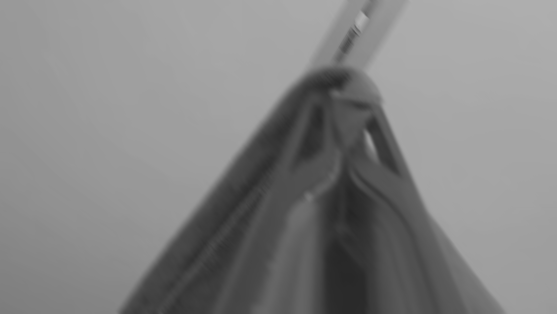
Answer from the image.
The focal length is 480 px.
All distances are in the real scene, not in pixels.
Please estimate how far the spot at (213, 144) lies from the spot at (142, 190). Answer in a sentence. The distance is about 11.6 cm.
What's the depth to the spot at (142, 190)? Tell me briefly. Depth: 70.5 cm.
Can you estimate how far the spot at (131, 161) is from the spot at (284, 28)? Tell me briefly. 27.5 cm
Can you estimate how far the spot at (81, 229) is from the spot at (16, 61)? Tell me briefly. Close to 25.2 cm.
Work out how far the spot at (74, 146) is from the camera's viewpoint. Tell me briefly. Maybe 65.3 cm.
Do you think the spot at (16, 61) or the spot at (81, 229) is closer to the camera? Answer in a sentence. I'd say the spot at (16, 61).
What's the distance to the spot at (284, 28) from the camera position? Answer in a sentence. The camera is 63.3 cm from the spot at (284, 28).
